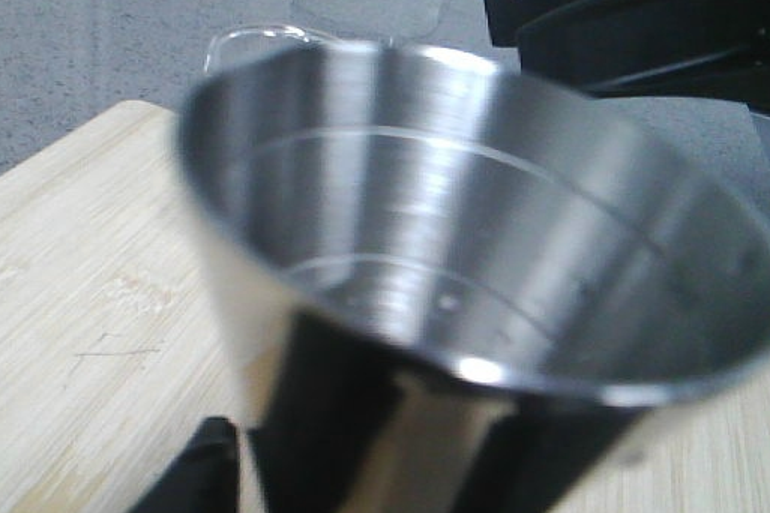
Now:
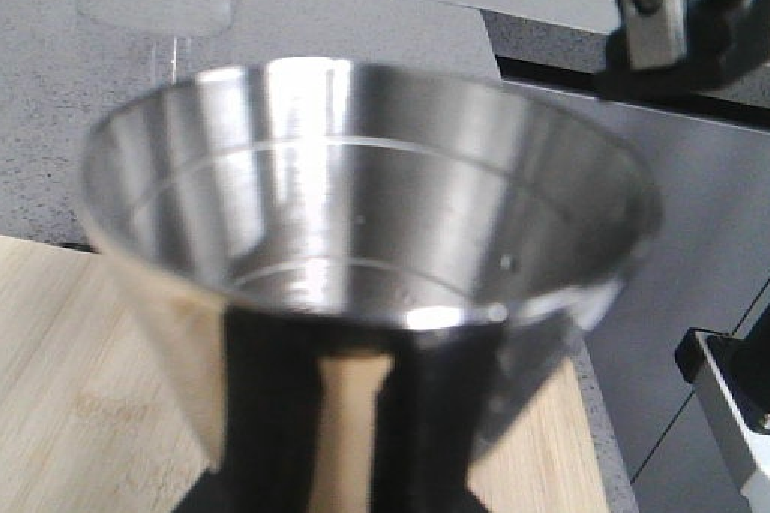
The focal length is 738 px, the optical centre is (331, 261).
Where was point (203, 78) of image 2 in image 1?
moved
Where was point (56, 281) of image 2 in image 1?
hidden
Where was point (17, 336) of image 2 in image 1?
hidden
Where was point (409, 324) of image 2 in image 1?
moved
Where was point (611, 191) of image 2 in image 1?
moved
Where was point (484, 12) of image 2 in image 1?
hidden
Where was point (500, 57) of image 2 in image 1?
hidden
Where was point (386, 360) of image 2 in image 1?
moved
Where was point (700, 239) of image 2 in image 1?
out of view
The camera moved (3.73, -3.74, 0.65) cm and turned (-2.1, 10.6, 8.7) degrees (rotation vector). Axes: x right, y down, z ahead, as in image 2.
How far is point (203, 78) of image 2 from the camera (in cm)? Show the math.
Same point in image 1: it moved, so can't triangulate
Estimated depth ≈ 11.1 cm
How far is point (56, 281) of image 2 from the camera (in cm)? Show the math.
Same point in image 1: hidden, so can't triangulate
Estimated depth ≈ 25.8 cm
